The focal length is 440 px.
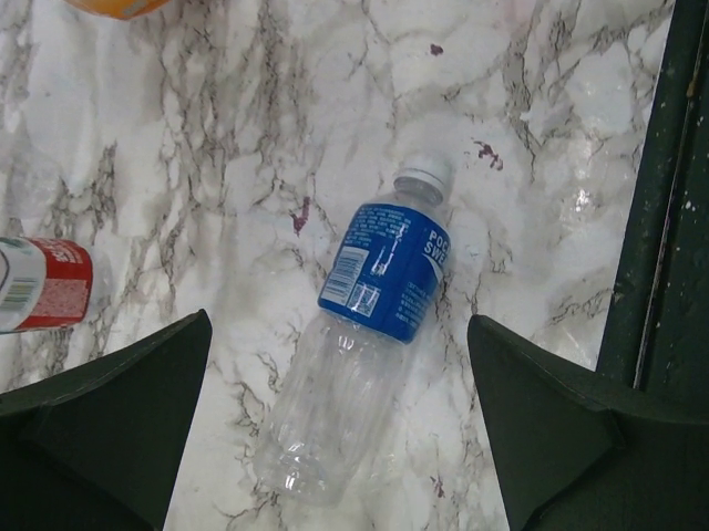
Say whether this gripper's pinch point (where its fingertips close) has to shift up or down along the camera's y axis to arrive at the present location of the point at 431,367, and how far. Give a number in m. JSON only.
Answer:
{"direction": "down", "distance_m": 0.045}

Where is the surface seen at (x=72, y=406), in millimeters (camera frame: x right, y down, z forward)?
(-52, 25, 78)

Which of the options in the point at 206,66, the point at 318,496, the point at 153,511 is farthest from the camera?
the point at 206,66

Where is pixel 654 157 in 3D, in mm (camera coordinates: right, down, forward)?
(186, -71, 270)

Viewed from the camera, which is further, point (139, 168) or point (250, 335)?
point (139, 168)

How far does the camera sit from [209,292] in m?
0.321

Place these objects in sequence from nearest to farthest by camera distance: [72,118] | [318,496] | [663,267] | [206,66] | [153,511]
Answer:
[153,511] → [663,267] → [318,496] → [206,66] → [72,118]

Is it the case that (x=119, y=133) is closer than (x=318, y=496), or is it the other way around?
(x=318, y=496)

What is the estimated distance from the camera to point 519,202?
0.918 feet

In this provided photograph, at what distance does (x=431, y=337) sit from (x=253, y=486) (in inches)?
6.50

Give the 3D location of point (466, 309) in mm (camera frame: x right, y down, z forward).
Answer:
(71, 25, 283)

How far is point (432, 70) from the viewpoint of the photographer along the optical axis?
29.6cm

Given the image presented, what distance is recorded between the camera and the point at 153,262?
332 millimetres

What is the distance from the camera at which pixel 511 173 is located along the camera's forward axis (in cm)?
28.2

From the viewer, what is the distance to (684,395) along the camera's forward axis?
0.250 metres

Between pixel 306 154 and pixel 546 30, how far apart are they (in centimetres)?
18.0

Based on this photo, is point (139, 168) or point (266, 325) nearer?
point (266, 325)

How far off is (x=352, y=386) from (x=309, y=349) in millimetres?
40

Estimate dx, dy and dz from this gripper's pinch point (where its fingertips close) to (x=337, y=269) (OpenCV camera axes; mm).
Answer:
(-5, -20, 95)

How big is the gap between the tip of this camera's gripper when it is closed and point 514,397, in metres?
0.063

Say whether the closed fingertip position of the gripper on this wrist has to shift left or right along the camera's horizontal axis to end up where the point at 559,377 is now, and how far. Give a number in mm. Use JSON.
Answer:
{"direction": "right", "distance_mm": 49}

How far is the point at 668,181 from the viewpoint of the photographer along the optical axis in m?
0.267

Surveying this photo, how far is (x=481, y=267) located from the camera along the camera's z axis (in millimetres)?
283

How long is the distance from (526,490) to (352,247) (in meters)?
0.162

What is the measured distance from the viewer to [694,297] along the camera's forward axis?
25.2cm

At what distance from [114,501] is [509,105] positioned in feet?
0.958
